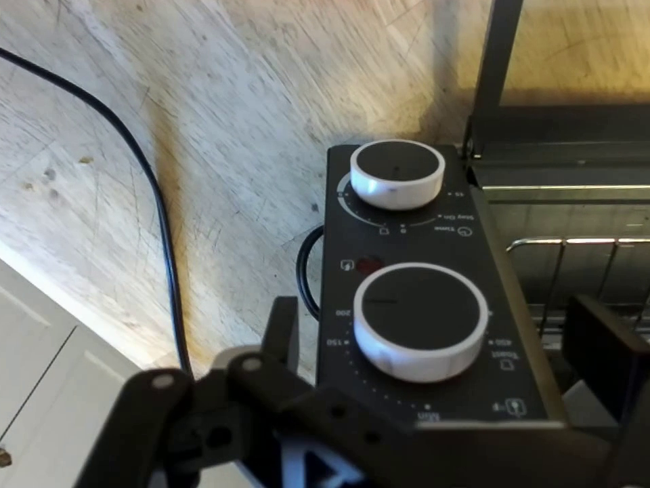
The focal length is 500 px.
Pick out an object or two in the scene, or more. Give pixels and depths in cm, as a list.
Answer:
- knob panel (418, 247): 19.8 cm

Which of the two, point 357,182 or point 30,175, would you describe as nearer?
point 357,182

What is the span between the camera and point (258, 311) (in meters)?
0.356

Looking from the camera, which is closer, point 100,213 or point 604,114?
point 604,114

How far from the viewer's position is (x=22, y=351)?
1250 mm

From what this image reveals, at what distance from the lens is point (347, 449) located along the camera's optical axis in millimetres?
81

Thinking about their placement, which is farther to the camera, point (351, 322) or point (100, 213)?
point (100, 213)

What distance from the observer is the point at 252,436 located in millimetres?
117

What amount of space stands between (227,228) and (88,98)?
10.5cm

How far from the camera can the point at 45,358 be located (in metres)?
1.287

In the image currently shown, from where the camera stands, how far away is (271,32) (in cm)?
25.5

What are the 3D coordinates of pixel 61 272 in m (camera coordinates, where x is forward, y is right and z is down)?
(0.342, -0.178, 0.019)

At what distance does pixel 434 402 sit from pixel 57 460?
4.425 ft

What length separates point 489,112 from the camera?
9.49 inches

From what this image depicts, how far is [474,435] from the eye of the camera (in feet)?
0.306

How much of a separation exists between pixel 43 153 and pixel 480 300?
265 millimetres

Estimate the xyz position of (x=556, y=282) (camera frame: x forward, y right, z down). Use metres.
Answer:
(0.289, 0.137, 0.023)

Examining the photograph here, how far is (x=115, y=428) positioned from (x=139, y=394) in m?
0.010
